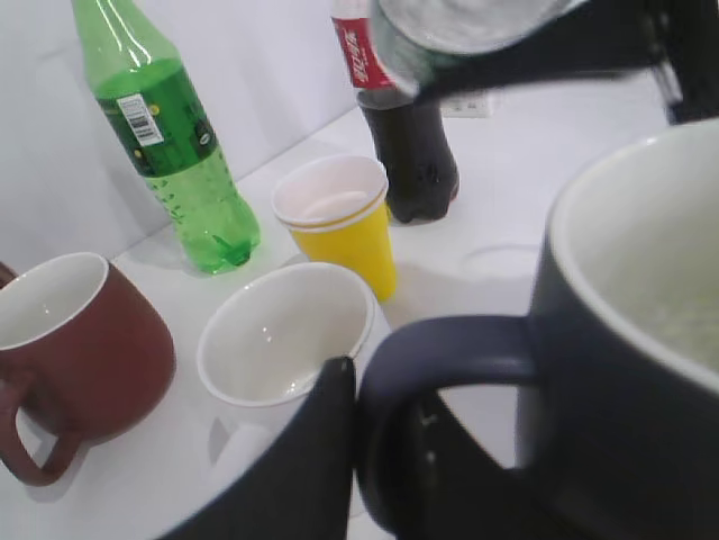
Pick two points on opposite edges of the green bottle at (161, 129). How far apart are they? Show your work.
Real size ≈ 5.7 cm
Edge pixels: (125, 148), (203, 109)
Apparent size = sqrt((203 - 125)^2 + (148 - 109)^2) = 87 px
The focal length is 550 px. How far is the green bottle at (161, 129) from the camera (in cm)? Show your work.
Depth = focal length * real size / apparent size = 550 * 5.7 / 87 = 36.0 cm
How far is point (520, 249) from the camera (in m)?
0.37
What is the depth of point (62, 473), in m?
0.30
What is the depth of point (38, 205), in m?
0.45
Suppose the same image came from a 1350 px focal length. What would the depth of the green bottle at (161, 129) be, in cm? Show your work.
Depth = focal length * real size / apparent size = 1350 * 5.7 / 87 = 88.4 cm
